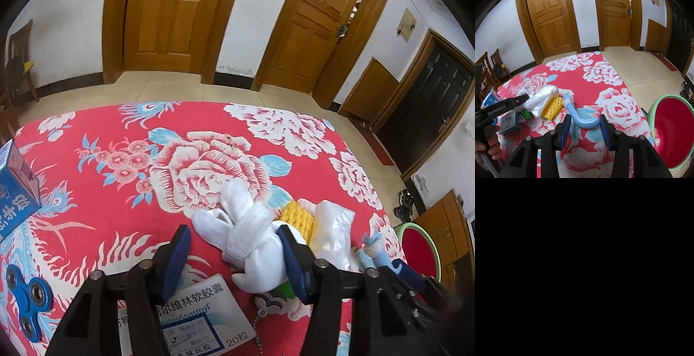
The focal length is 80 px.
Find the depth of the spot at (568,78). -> 21.7cm.
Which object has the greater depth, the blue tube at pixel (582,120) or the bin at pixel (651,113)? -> The bin.
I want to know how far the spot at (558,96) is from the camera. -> 15.8cm.
